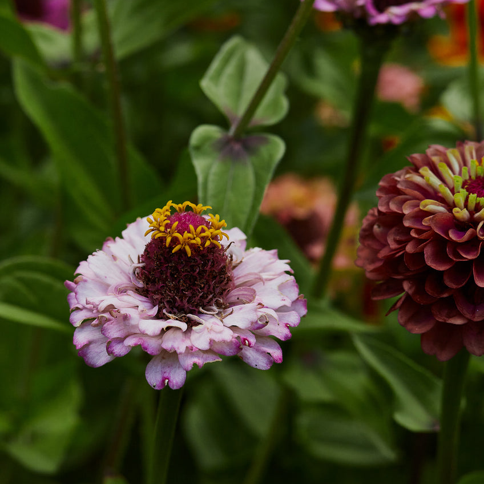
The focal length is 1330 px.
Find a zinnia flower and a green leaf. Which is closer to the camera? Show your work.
Zinnia flower: pixel (182, 297), depth ≈ 32.3 cm
Green leaf: pixel (73, 142), depth ≈ 43.3 cm
Comparison: 32.3 < 43.3
Closer: zinnia flower
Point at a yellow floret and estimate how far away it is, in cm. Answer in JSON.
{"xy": [190, 232], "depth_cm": 32.3}
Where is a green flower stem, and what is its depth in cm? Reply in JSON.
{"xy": [357, 145], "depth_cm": 42.4}
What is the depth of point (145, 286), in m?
0.329
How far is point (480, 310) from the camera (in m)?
0.328
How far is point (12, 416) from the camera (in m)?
0.468
